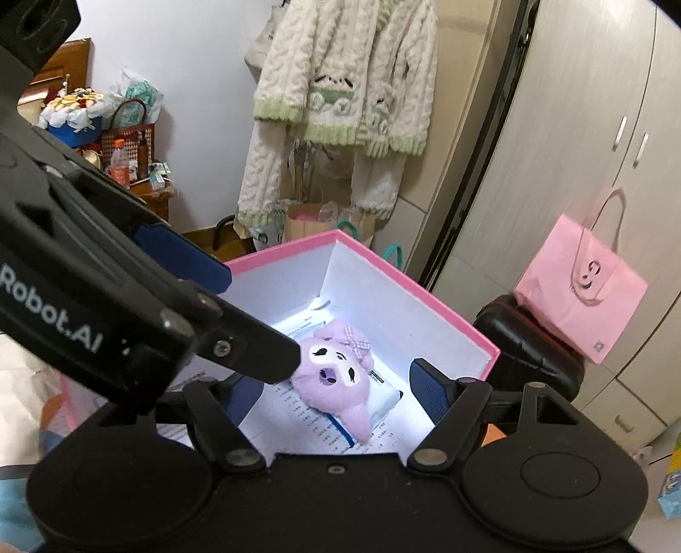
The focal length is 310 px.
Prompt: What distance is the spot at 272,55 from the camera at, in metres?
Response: 0.613 metres

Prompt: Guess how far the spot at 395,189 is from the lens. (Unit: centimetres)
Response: 112.8 centimetres

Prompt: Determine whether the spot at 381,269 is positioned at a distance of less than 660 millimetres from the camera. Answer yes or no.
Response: yes

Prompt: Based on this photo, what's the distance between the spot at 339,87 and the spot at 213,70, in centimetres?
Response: 69.5 centimetres

